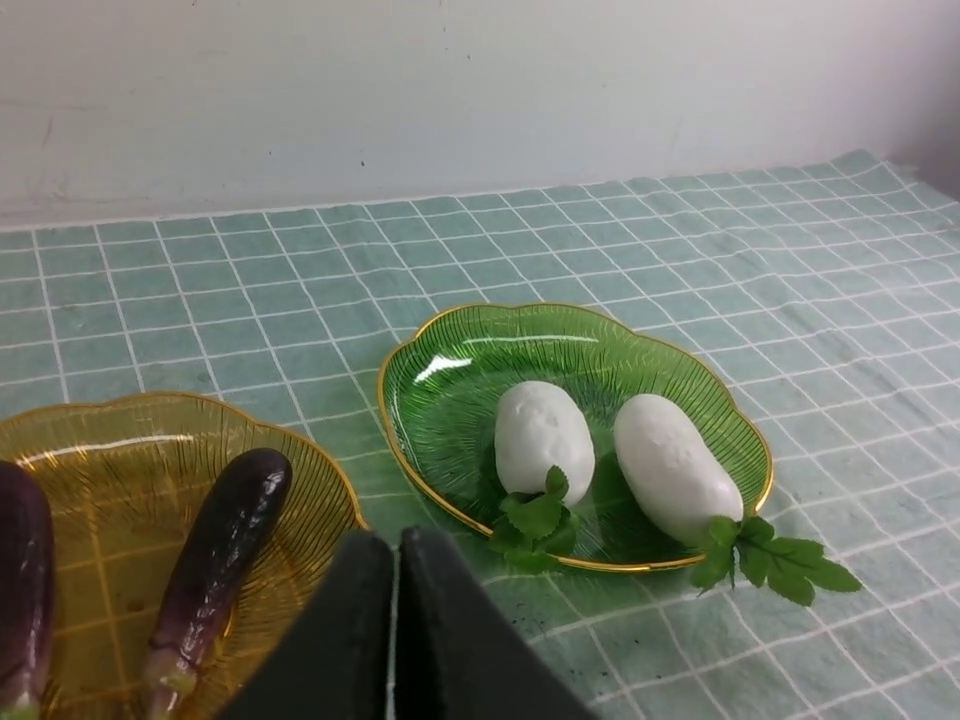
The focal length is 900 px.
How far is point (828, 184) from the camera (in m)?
1.00
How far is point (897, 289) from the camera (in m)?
0.84
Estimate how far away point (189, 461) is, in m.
0.53
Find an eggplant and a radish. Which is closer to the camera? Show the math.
Eggplant: pixel (221, 554), depth ~ 46.3 cm
Radish: pixel (542, 438), depth ~ 51.8 cm
Depths: 46.3 < 51.8
Answer: eggplant
